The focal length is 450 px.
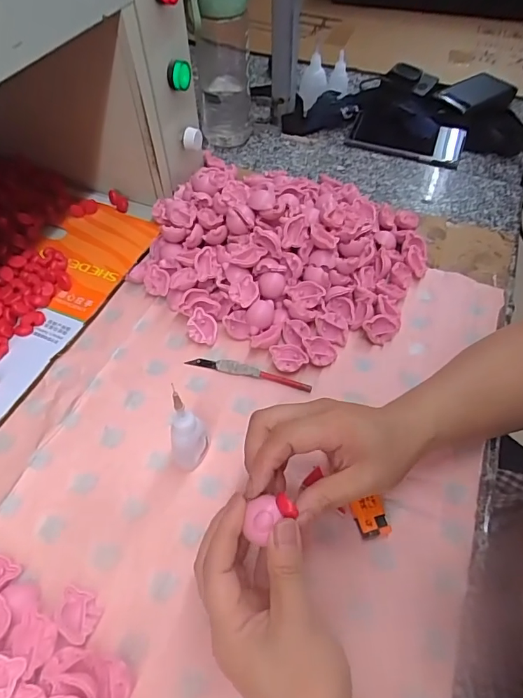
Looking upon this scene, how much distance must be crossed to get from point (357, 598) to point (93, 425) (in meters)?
0.250

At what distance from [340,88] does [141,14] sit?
1.179 ft

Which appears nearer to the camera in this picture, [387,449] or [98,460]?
[387,449]

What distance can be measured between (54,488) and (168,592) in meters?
0.124

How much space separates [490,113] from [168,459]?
0.655 metres

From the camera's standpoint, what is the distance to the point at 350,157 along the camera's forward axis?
0.637 m

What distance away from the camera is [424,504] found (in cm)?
34.7

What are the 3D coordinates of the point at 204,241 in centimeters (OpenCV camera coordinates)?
(-6.1, -11.6, 48.8)

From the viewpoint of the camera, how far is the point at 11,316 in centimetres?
43.8

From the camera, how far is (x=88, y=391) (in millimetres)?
409

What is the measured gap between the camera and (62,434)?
387mm

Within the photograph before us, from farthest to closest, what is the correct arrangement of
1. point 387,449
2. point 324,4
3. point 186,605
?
1. point 324,4
2. point 186,605
3. point 387,449

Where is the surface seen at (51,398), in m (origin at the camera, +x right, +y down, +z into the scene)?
(-0.190, 0.045, 0.409)

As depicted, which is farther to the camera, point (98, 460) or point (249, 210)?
point (249, 210)

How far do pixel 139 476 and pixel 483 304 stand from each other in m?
0.385

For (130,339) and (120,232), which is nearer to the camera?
(130,339)

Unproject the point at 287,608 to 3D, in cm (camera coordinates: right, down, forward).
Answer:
(1.4, 13.8, 24.1)

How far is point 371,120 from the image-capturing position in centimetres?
64.9

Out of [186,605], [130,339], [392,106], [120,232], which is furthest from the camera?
[392,106]

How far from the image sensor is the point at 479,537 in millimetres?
347

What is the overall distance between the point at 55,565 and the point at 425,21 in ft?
3.304

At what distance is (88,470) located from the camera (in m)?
0.371

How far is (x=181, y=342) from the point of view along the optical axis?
451 mm
